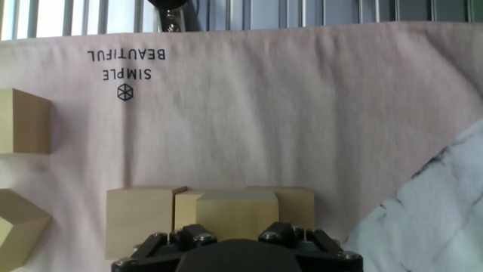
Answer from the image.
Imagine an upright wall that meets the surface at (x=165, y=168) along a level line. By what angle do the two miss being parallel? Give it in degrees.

90

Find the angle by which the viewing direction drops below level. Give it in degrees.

84

